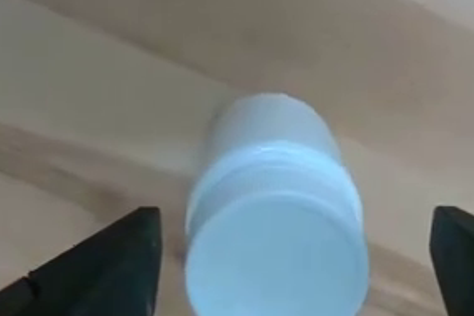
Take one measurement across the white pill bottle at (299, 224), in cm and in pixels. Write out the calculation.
True size ≈ 3.4 cm
Endpoints: (185, 224), (363, 224)
Size in the image = 363 - 185 = 178 px
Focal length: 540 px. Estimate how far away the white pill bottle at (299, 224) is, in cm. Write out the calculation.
Distance = focal length · true size / size in the image = 540 · 3.4 / 178 = 10.3 cm
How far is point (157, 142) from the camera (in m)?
0.168
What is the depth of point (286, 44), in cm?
15.9
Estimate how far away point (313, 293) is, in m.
0.103
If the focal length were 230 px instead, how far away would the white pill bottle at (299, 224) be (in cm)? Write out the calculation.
Distance = focal length · true size / size in the image = 230 · 3.4 / 178 = 4.4 cm
